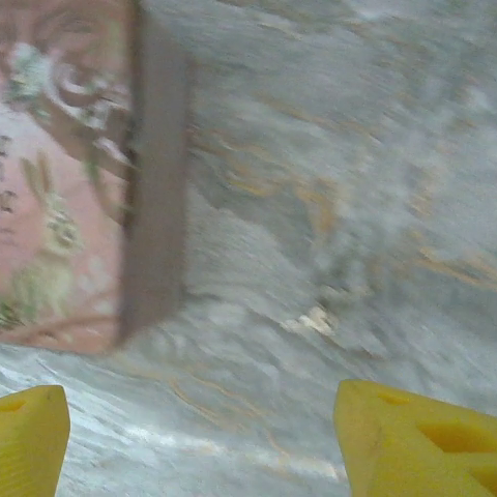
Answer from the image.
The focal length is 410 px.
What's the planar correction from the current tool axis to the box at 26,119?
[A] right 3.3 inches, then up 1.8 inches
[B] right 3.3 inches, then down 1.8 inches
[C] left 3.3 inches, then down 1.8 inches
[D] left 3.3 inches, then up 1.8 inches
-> D
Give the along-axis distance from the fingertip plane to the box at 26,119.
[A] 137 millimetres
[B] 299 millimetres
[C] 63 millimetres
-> A
